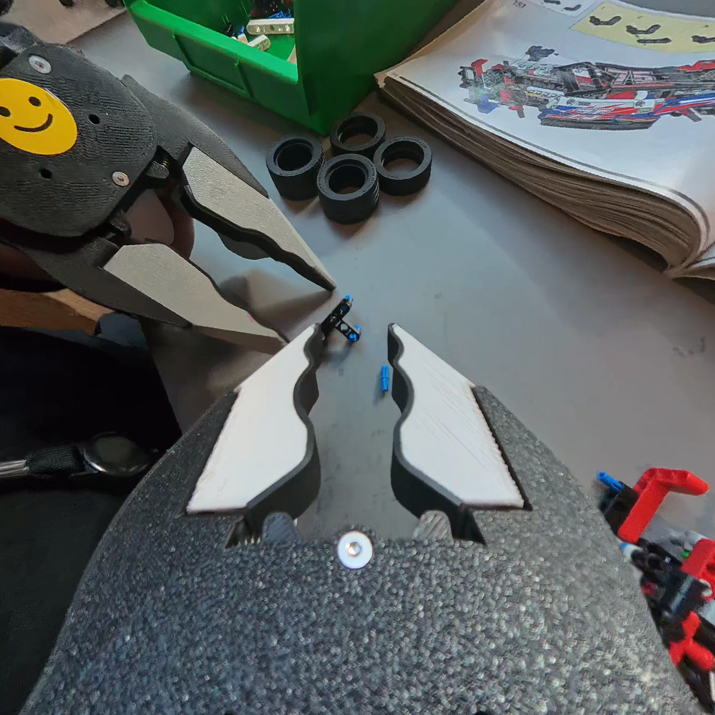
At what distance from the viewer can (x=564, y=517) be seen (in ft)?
0.199

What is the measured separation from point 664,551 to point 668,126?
223mm

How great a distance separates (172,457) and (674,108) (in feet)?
0.987

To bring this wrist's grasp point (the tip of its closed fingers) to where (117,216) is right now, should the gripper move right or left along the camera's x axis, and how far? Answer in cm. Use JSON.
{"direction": "left", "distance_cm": 10.3}

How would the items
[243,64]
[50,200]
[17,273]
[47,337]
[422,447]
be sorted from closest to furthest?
[422,447] < [50,200] < [17,273] < [47,337] < [243,64]

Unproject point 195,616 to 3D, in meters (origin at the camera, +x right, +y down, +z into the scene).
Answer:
(-0.024, 0.038, 0.044)

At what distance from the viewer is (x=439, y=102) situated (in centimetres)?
21.3

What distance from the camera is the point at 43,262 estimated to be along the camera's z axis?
118 mm

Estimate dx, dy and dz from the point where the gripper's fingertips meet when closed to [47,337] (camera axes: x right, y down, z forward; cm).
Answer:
(-20.0, 0.1, 4.1)

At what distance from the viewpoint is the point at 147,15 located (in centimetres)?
24.4

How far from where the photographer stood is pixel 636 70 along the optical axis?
19.9 centimetres

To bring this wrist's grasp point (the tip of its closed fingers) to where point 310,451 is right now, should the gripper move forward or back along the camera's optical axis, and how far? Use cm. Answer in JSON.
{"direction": "back", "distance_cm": 7.9}

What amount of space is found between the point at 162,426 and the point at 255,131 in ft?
0.843

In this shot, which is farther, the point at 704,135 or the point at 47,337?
the point at 47,337

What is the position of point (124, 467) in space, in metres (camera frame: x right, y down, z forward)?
(-0.123, 0.058, 0.159)

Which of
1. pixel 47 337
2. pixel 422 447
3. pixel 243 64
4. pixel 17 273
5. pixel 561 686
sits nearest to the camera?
pixel 561 686

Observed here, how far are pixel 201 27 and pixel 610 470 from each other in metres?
0.408

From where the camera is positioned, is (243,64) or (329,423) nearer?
(329,423)

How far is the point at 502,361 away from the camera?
0.177 meters

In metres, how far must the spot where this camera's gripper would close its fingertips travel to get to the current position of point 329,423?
0.062

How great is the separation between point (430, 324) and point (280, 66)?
0.203 m

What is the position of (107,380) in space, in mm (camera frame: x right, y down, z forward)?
(-160, 14, 192)

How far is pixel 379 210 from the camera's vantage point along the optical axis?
222 mm

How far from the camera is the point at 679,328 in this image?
0.555 ft

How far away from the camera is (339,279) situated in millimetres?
209

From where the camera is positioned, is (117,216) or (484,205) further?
(484,205)

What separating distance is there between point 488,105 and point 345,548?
10.77 inches
